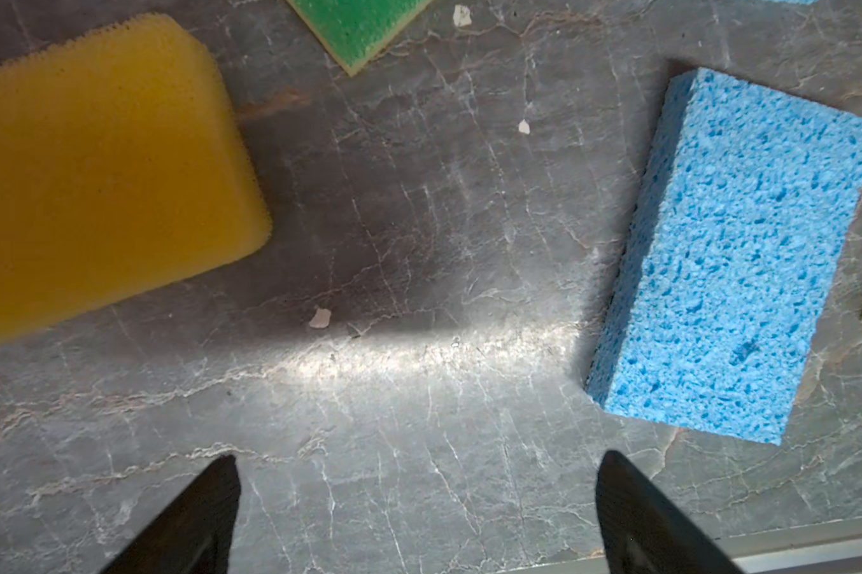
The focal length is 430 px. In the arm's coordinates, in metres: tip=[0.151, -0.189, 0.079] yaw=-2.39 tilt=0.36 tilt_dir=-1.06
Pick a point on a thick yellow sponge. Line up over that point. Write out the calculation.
Thick yellow sponge: pixel (28, 193)
Spot straight below the gripper: (396, 350)
Gap right in the picture ~ -0.106 m
Gap up in the picture ~ 0.058 m
Picture right, in the arm's axes = (cos(yaw), sin(yaw)) = (cos(-2.39), sin(-2.39)) = (-0.731, -0.683)
Picture up, in the arm's axes = (-sin(yaw), cos(yaw)) = (0.683, -0.731)
Move = gap right * picture right + gap up * picture up = -0.106 * (-0.731, -0.683) + 0.058 * (0.683, -0.731) = (0.117, 0.030) m
Goal = tip + move = (0.151, -0.189) + (0.117, 0.030) = (0.268, -0.159) m
Distance to move = sqrt(0.117**2 + 0.030**2) = 0.121 m
Lined up before moving (within 0.02 m)? 0.121 >= 0.02, so no
